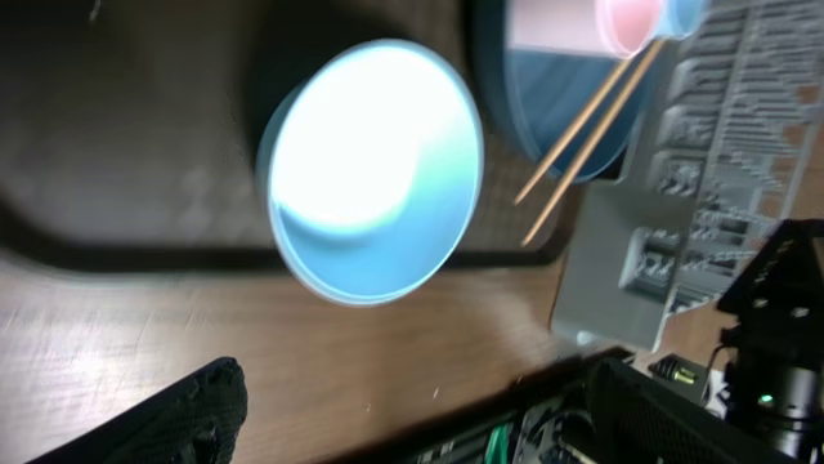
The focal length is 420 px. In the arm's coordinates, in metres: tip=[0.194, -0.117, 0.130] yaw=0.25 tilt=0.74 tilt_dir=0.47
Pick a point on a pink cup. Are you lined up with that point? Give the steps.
Pink cup: at (596, 27)
Spot straight below the gripper: (216, 236)
Offset right in the image: about 0.174 m
Offset up in the image: about 0.098 m
Image right, in the arm's axes = (cos(yaw), sin(yaw)) = (cos(0.25), sin(0.25)) = (0.969, 0.247)
Image up, in the arm's axes = (-sin(yaw), cos(yaw)) = (-0.247, 0.969)
Move = offset right * image right + offset up * image up = 0.174 * (0.969, 0.247) + 0.098 * (-0.247, 0.969) = (0.144, 0.138) m
Target = tip + move = (0.194, -0.117) + (0.144, 0.138) = (0.338, 0.021) m
Length of the move = sqrt(0.144^2 + 0.138^2) = 0.199 m
Lined up (within 0.02 m)? 0.199 >= 0.02, so no
